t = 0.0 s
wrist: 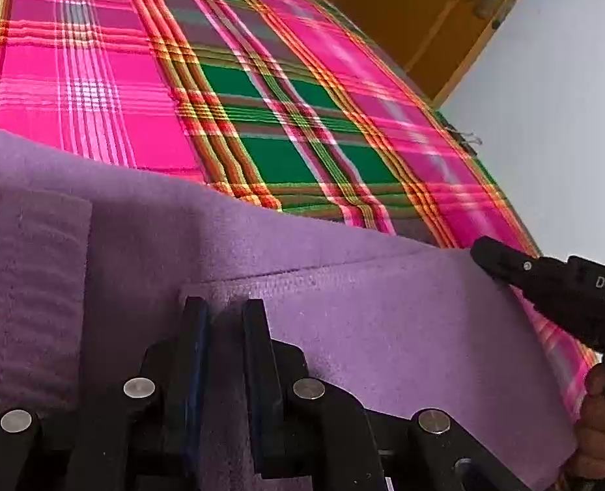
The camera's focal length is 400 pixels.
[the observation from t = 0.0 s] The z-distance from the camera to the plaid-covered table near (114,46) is 8.2 in.
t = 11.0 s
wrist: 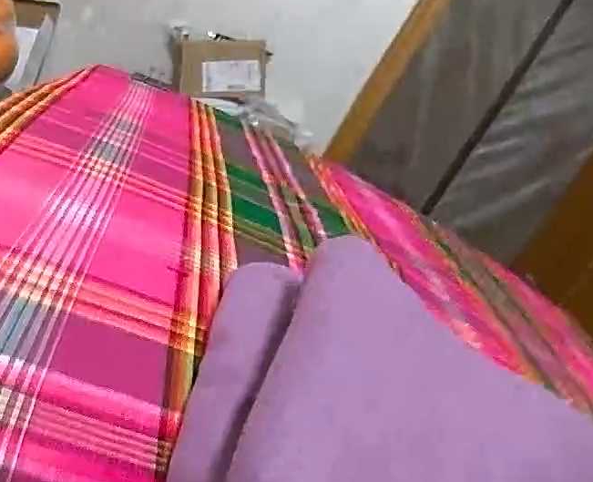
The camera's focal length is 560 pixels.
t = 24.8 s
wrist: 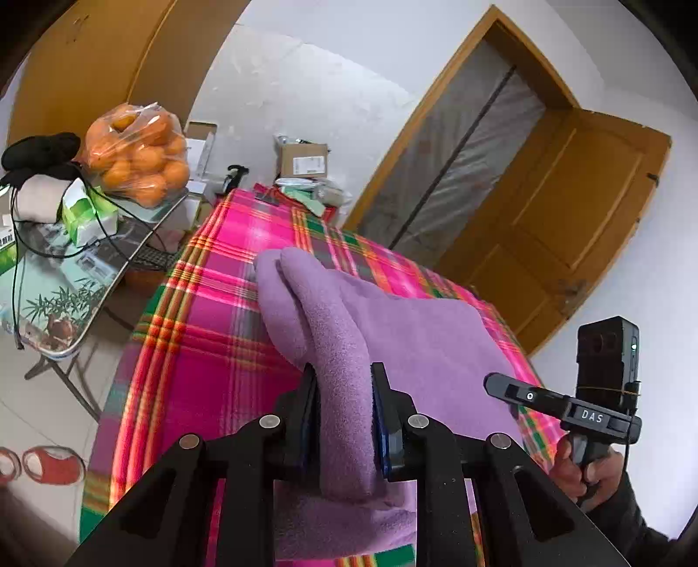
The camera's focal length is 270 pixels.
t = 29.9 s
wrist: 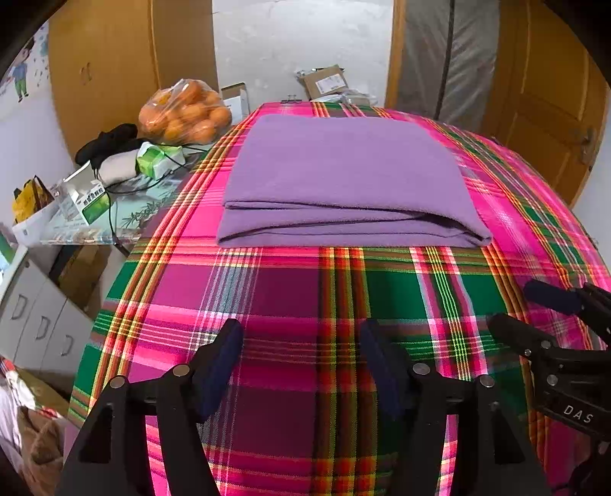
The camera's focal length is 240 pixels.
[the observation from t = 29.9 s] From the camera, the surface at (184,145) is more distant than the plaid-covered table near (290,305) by 18.0 in.
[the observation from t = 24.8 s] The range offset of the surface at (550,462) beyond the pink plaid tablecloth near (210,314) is 3.0 in.
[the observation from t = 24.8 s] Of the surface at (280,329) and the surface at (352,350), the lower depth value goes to the surface at (352,350).
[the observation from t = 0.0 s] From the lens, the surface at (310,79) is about 12.2 in away.
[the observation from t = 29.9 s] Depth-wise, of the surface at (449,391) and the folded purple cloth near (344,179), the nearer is the surface at (449,391).
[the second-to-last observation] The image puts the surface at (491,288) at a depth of 52.5 in.
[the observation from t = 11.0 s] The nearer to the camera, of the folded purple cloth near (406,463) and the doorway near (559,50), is the folded purple cloth.
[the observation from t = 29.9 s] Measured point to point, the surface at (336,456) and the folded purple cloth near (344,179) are 6.8 in apart.
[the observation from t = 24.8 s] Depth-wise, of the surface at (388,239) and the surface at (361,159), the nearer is the surface at (361,159).
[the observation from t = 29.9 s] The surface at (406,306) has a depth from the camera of 5.3 in.
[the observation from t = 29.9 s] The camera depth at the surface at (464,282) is 5.7 in.
